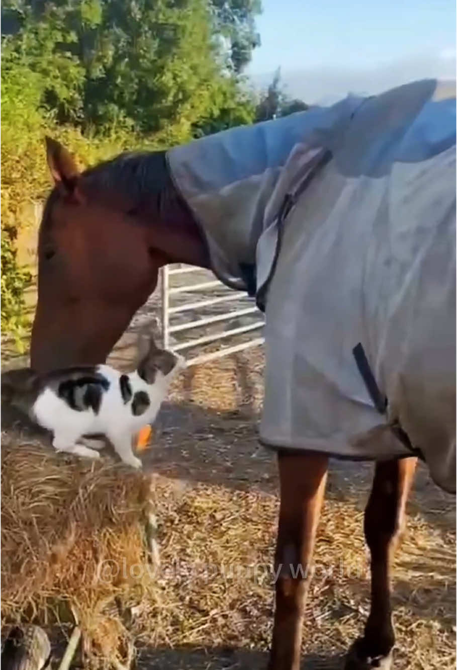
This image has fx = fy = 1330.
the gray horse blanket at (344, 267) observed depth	3.51 m
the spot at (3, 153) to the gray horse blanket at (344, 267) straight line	1.20 m
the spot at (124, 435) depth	3.96 m
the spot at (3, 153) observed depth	4.06 m
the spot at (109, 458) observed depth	3.92 m
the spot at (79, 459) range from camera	3.91 m
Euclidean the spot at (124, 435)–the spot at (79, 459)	0.15 m
